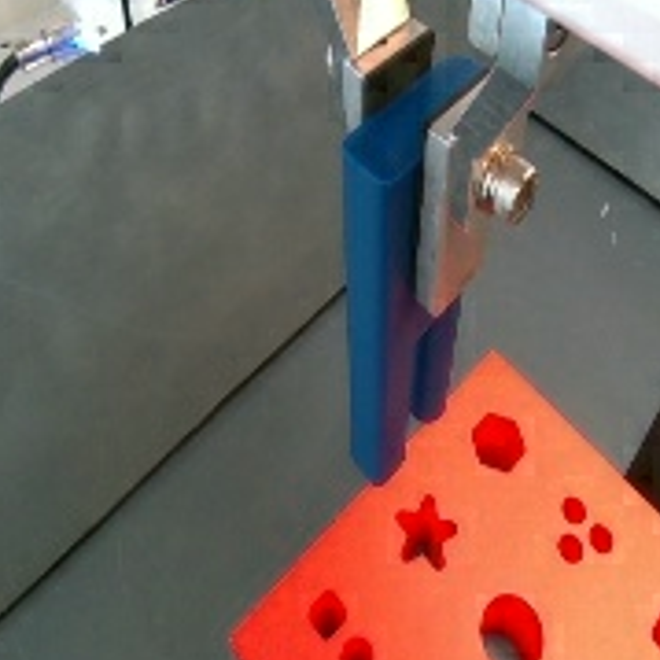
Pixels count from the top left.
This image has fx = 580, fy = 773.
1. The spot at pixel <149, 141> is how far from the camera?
Somewhere near 41.0 cm.
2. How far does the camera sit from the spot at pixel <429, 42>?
13.8 cm, roughly.
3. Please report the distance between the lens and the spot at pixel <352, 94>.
Its depth is about 13.1 cm.
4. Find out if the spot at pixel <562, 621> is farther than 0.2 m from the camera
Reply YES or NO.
YES
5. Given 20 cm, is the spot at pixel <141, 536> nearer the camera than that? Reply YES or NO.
NO
